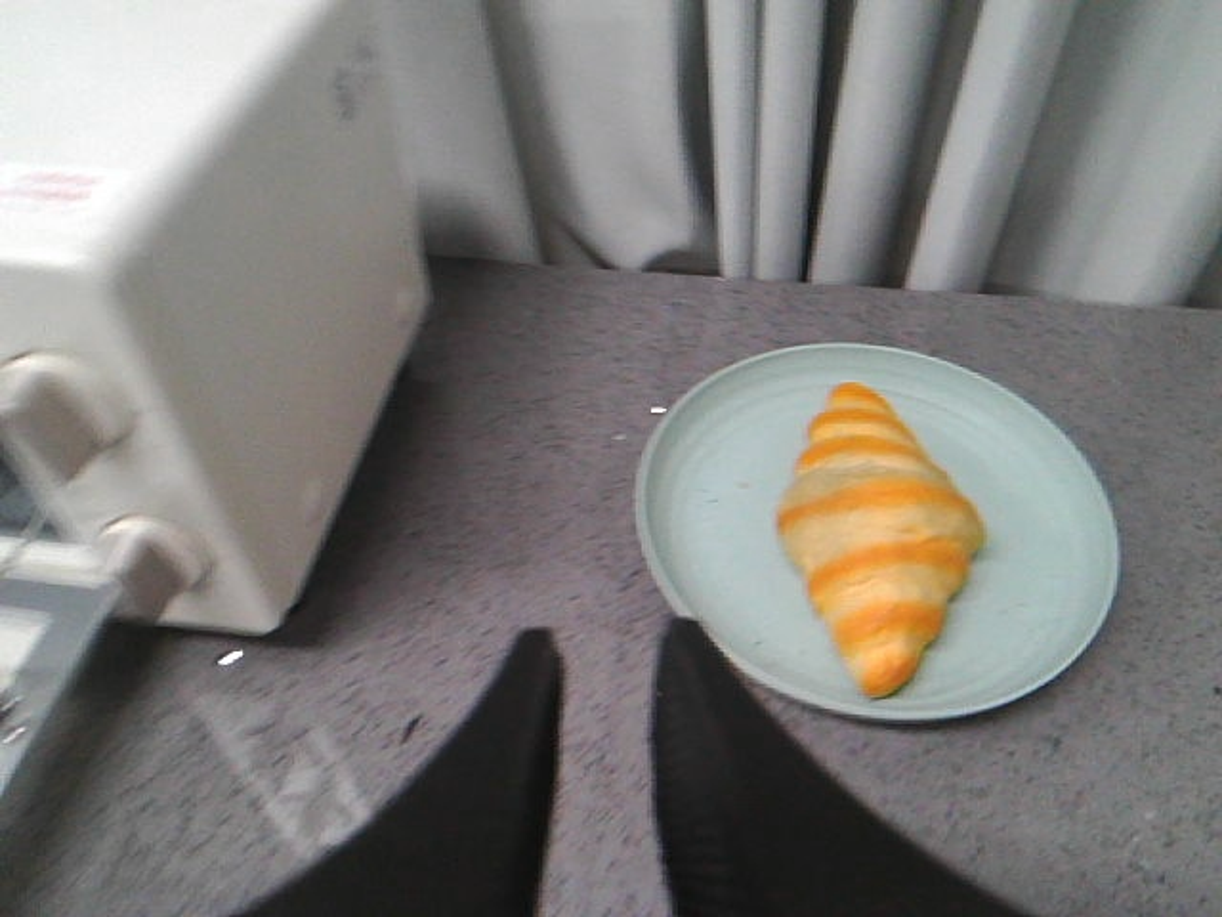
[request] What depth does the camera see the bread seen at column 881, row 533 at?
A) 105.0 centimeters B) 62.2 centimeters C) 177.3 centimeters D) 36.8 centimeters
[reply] D) 36.8 centimeters
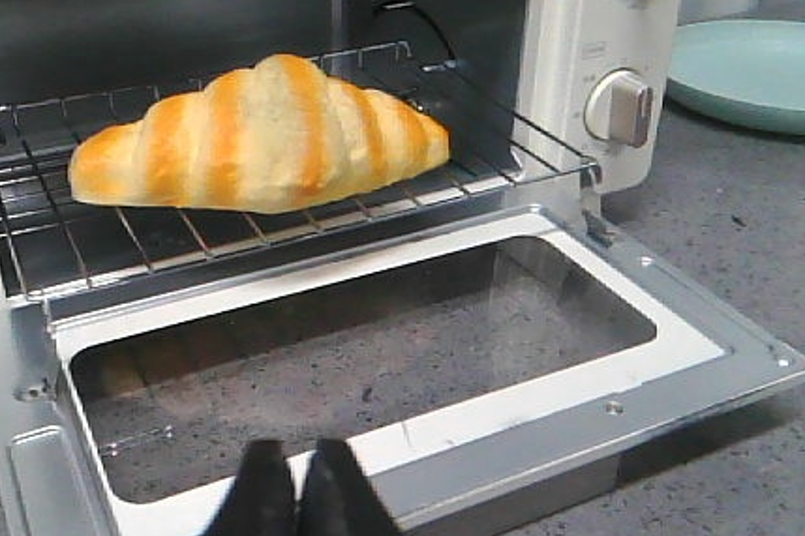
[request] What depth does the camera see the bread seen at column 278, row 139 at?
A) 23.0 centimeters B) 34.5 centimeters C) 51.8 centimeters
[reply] B) 34.5 centimeters
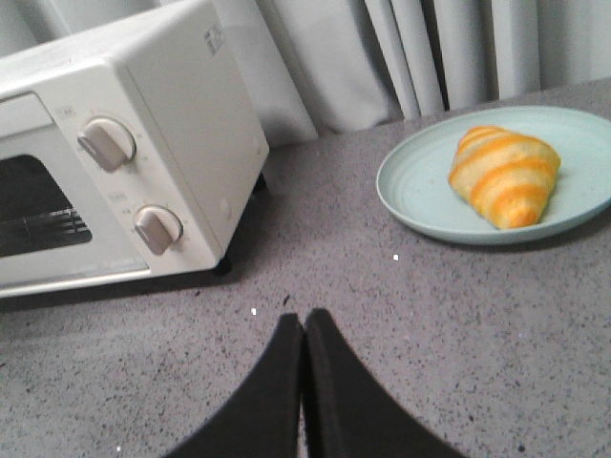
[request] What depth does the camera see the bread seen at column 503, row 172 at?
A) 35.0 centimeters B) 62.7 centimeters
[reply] A) 35.0 centimeters
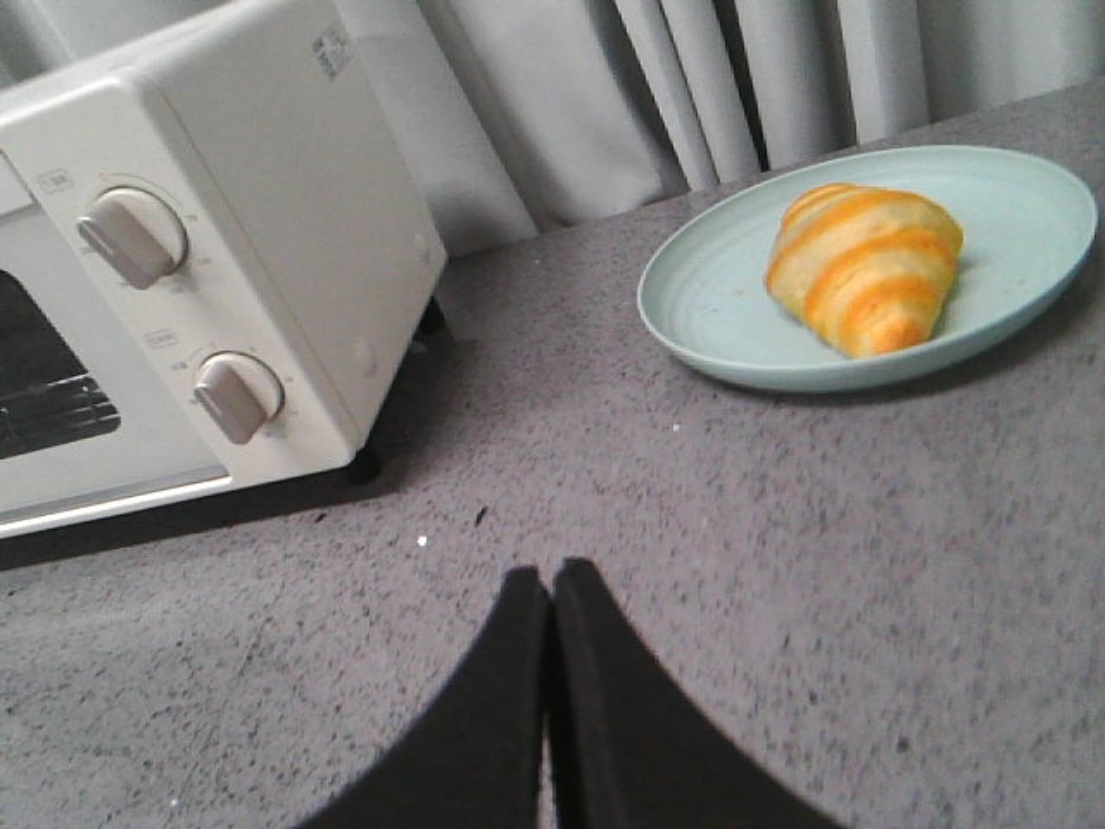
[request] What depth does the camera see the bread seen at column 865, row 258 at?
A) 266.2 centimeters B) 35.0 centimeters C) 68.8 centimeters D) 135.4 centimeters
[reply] B) 35.0 centimeters
